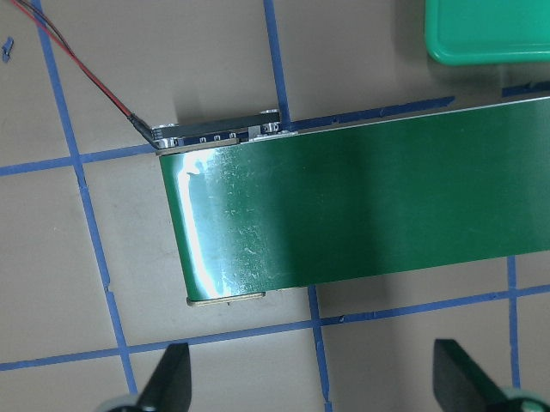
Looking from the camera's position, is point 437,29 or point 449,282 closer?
point 437,29

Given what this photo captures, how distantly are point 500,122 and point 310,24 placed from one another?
21.3 centimetres

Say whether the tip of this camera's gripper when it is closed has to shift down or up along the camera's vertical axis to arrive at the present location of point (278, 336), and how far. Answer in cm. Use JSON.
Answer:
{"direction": "down", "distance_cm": 10.2}

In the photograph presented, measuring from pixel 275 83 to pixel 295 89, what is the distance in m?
0.022

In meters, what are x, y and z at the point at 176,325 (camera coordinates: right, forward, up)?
(-0.123, 0.487, -0.144)

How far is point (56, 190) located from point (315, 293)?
32.3 centimetres

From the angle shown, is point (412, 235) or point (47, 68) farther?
point (47, 68)

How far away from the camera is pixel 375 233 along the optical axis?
39.1 centimetres

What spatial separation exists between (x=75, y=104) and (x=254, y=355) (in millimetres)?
359

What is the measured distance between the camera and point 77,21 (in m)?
0.418

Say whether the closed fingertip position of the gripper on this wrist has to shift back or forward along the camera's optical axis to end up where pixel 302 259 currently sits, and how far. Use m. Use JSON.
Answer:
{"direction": "forward", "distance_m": 0.235}

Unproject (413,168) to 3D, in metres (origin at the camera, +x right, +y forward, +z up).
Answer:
(0.130, 0.379, 0.037)

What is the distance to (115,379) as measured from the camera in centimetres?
50.0

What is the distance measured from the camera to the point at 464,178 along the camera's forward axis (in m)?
0.382

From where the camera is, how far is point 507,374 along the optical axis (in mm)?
504

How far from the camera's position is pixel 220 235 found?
0.391 m

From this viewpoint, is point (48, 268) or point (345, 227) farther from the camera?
point (48, 268)

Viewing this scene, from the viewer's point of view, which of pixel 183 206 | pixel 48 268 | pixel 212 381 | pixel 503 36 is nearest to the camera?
pixel 183 206

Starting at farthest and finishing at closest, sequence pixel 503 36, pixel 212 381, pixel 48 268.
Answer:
pixel 212 381, pixel 48 268, pixel 503 36

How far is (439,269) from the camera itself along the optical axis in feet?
1.559

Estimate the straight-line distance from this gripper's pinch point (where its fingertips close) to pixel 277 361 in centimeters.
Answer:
36.3

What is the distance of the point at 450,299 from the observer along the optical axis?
0.483 metres

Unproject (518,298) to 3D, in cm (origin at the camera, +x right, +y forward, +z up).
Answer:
(29.3, 48.3, -11.0)

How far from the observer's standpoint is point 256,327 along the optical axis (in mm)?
488

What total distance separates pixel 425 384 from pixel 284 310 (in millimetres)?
207

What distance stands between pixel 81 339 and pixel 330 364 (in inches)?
12.19

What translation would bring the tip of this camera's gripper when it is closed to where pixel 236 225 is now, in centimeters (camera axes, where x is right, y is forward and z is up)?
(-5.2, 22.8, 4.0)
